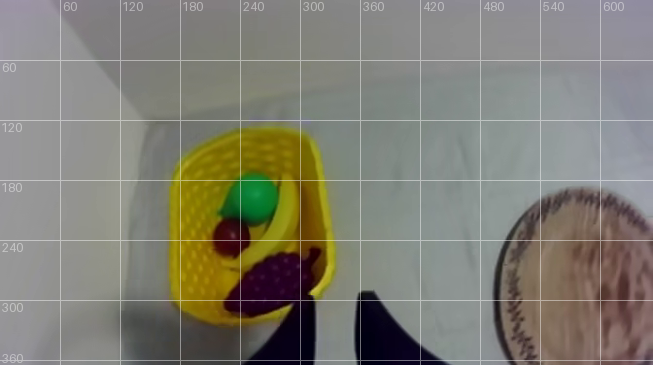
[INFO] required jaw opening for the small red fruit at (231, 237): 0.05 m.
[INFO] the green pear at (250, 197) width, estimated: 0.07 m.
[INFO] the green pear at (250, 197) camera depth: 0.48 m.
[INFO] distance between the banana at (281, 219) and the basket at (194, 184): 0.12 m.
